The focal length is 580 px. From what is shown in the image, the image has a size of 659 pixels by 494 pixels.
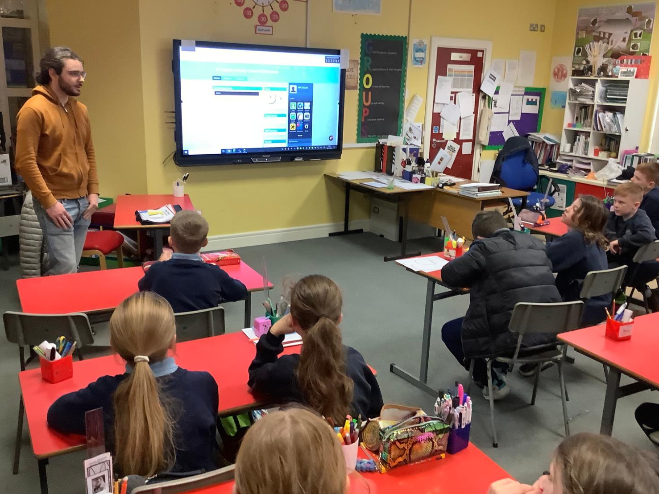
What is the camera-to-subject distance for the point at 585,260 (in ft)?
11.0

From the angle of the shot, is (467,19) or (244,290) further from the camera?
(467,19)

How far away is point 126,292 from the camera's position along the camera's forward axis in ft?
9.44

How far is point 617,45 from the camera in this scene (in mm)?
6771

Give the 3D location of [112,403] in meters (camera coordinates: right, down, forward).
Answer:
(-0.61, 0.44, 1.64)

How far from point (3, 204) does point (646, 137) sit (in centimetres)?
689

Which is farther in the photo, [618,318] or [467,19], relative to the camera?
[467,19]

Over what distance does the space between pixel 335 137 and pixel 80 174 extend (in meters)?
3.09

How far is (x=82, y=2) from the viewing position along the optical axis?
483 cm

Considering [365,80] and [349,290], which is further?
[365,80]

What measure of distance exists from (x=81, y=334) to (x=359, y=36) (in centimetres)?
460

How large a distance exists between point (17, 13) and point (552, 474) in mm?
5836

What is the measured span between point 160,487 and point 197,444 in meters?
0.26

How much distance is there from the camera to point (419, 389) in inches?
132

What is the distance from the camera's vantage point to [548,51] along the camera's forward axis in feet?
24.8

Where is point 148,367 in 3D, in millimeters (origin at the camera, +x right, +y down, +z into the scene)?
(-497, 331, 1602)

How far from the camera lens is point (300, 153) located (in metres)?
5.94

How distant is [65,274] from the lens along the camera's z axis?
10.8 ft

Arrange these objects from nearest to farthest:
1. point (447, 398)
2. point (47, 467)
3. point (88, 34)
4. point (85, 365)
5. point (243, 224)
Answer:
1. point (447, 398)
2. point (85, 365)
3. point (47, 467)
4. point (88, 34)
5. point (243, 224)

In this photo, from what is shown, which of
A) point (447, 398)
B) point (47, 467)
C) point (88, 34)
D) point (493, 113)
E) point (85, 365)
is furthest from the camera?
point (493, 113)

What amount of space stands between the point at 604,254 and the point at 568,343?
1.28 metres

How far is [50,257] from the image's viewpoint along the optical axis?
3.52 meters

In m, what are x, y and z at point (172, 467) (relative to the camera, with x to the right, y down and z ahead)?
(-0.44, 0.61, 1.62)
